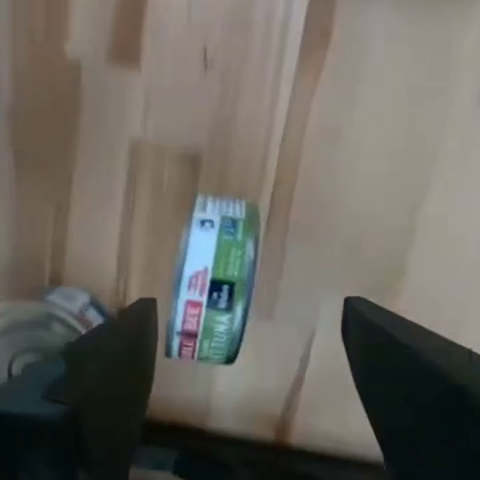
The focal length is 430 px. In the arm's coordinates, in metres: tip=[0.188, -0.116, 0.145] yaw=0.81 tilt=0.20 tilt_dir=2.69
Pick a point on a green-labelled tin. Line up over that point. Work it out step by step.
Green-labelled tin: pixel (216, 283)
Going straight down, the gripper lands at: (251, 264)
Error right in the picture ~ -0.014 m
Error up in the picture ~ -0.007 m
Picture right, in the arm's axes = (cos(yaw), sin(yaw)) = (cos(0.81), sin(0.81)) = (0.689, 0.724)
Picture up, in the arm's axes = (-sin(yaw), cos(yaw)) = (-0.724, 0.689)
Move = error right * picture right + error up * picture up = -0.014 * (0.689, 0.724) + (-0.007) * (-0.724, 0.689) = (-0.005, -0.015) m
Goal = tip + move = (0.188, -0.116) + (-0.005, -0.015) = (0.183, -0.131) m
Length of the move = sqrt((-0.005)**2 + (-0.015)**2) = 0.016 m
Lined up before moving (within 0.02 m)? 0.016 < 0.02, so yes
